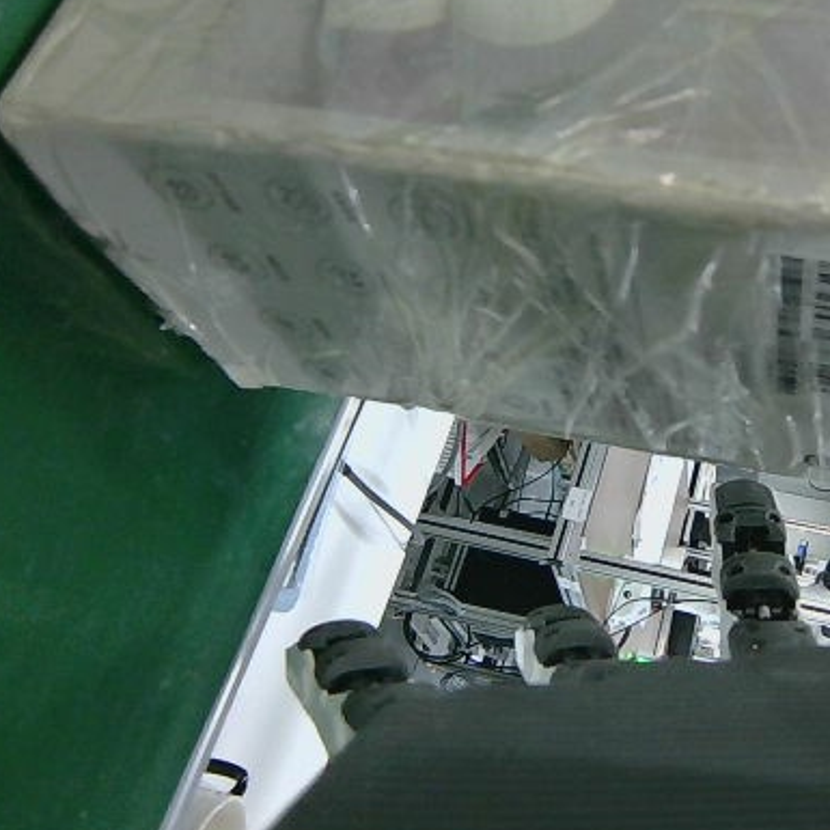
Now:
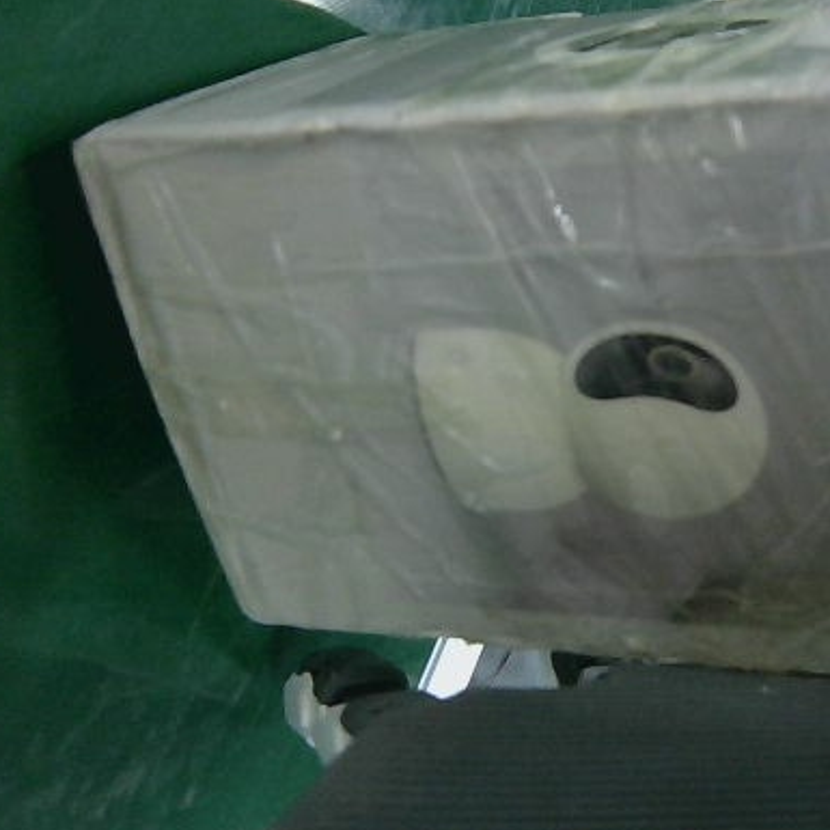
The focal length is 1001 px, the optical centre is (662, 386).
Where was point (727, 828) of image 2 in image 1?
on the gripper
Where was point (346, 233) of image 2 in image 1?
out of view
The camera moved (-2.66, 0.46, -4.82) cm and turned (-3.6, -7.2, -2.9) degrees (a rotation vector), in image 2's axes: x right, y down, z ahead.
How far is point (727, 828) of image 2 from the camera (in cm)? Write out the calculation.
Same point in image 1: it moves with the camera, so can't triangulate
Depth ≈ 10.2 cm
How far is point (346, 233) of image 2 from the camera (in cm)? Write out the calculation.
Same point in image 1: out of view, so can't triangulate
Depth ≈ 16.8 cm
